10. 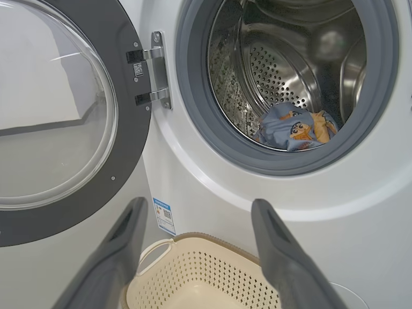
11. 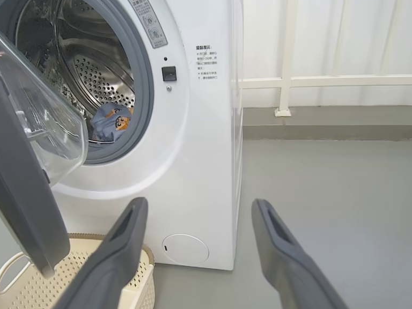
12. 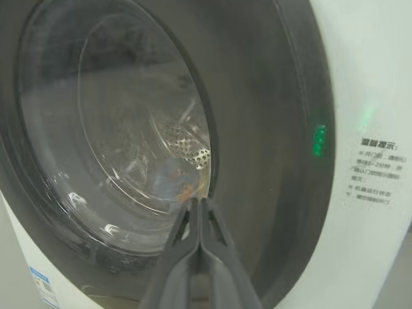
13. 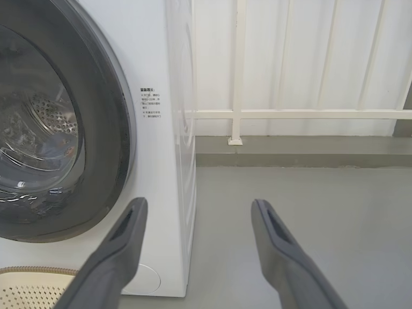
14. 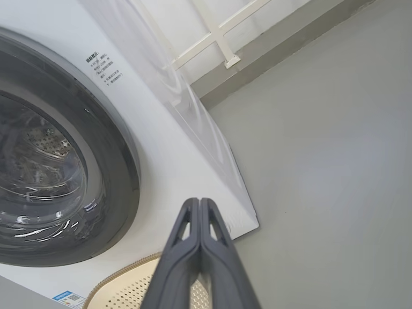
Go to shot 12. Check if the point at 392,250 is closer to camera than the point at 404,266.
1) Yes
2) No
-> 1) Yes
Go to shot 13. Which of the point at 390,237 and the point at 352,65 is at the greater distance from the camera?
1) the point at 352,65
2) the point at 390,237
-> 1) the point at 352,65
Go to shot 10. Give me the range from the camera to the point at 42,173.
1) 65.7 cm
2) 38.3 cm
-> 2) 38.3 cm
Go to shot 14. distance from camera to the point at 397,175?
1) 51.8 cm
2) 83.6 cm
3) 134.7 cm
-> 1) 51.8 cm
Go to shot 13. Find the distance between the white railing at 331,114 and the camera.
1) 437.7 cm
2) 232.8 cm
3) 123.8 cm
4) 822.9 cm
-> 3) 123.8 cm
